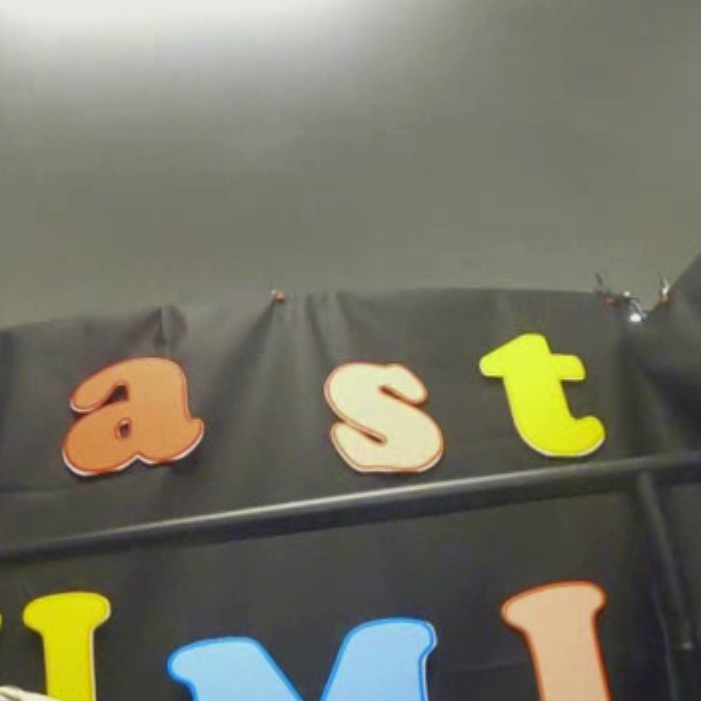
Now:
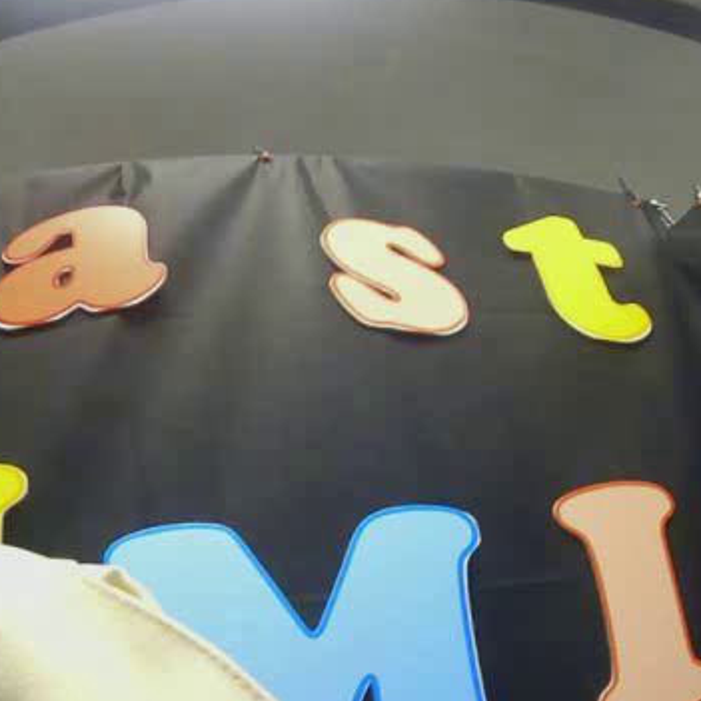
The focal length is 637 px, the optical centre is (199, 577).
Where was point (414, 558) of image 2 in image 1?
[386, 658]
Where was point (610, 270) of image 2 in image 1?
[572, 384]
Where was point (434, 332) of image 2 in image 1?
[412, 469]
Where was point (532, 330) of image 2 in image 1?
[497, 454]
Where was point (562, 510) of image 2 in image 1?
[509, 610]
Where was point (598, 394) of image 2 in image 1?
[551, 505]
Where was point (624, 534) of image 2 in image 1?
[559, 626]
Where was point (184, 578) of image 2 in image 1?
[222, 678]
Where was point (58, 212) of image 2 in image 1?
[113, 361]
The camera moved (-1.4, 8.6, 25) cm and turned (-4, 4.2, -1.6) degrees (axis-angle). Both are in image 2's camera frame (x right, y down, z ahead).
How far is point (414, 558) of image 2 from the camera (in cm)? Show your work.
Same point in image 1: (386, 658)
Lens distortion: too large to triangulate
Depth ≈ 56.3 cm
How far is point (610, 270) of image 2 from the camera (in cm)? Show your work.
Same point in image 1: (572, 384)
Lens distortion: too large to triangulate
Depth ≈ 69.3 cm
